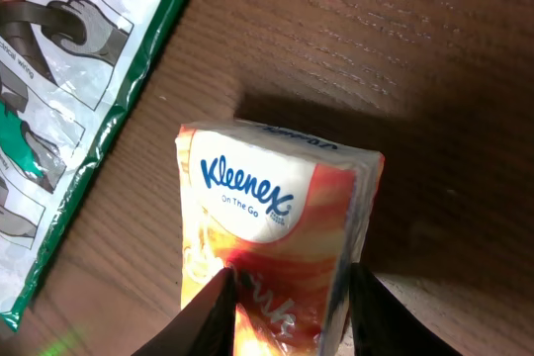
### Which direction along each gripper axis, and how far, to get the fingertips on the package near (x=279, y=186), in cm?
Left 0.1 centimeters, up 3.9 centimeters and back 0.6 centimeters

